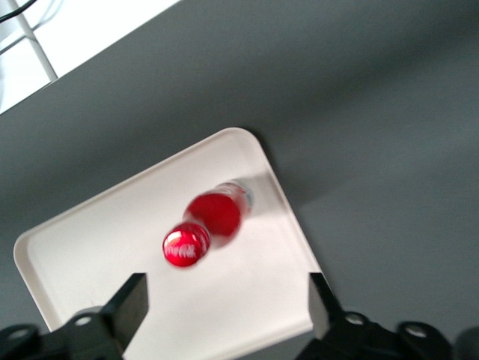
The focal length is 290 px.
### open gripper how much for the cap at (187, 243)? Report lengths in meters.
0.032 m

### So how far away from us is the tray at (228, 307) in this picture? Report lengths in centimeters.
36.8 cm

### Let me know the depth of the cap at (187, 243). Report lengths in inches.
7.4 in

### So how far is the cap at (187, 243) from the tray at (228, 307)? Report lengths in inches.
8.6 in

